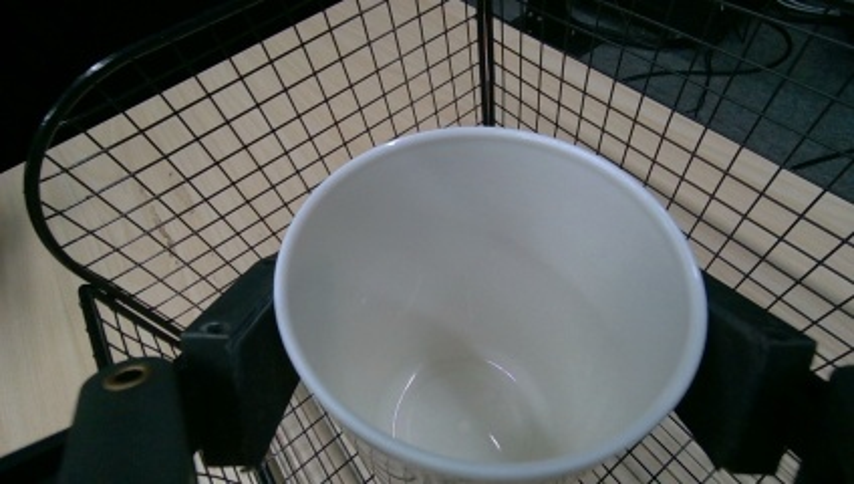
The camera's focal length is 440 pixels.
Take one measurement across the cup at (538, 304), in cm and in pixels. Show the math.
Real size ≈ 6.4 cm
Edge pixels: (274, 304), (705, 304)
Apparent size = 705 − 274 = 431 px
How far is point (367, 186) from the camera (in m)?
0.085
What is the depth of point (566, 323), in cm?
9.9
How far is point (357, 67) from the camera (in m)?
0.399
